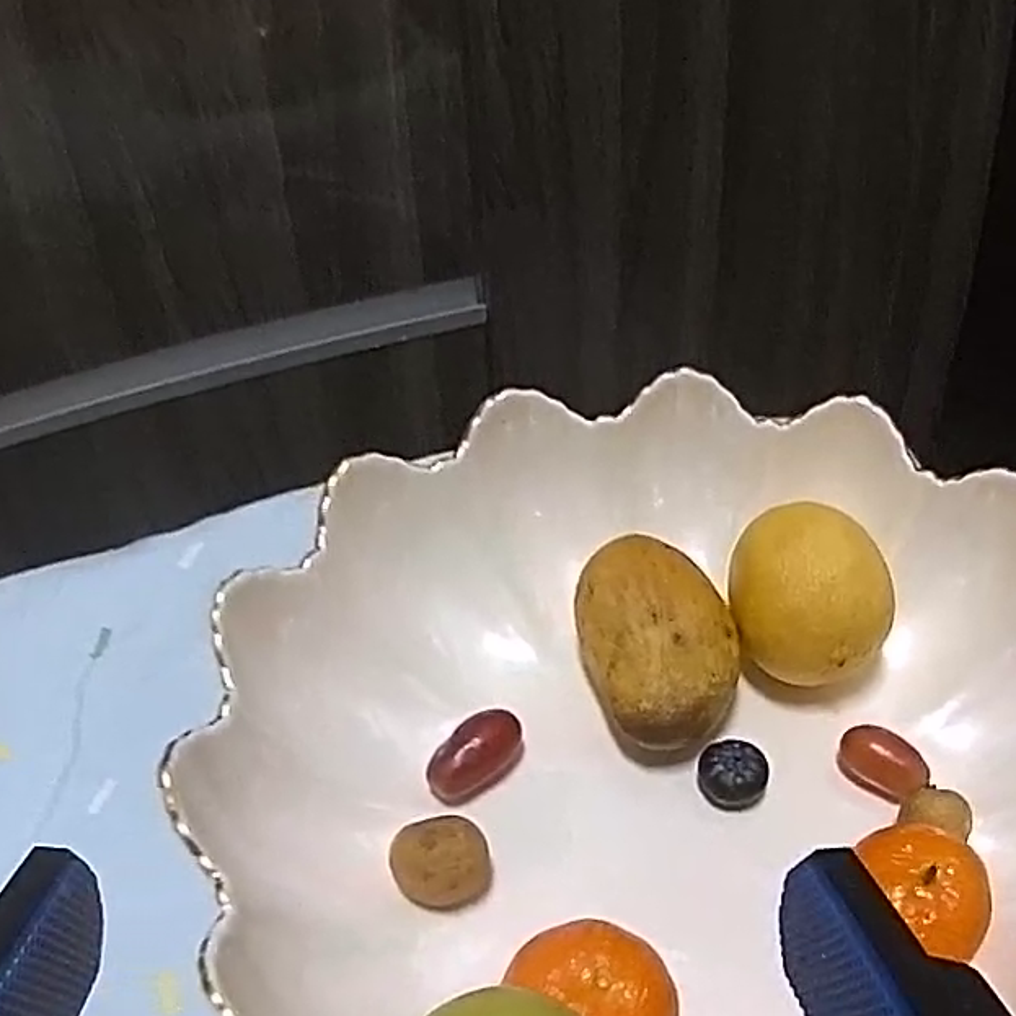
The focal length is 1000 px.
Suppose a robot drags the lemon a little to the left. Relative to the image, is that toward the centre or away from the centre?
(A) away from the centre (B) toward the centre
(B) toward the centre
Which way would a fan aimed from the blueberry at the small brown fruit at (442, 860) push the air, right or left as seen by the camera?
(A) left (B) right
(A) left
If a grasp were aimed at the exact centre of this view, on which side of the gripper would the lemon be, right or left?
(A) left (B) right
(B) right
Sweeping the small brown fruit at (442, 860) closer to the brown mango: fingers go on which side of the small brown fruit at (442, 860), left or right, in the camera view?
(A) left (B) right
(A) left
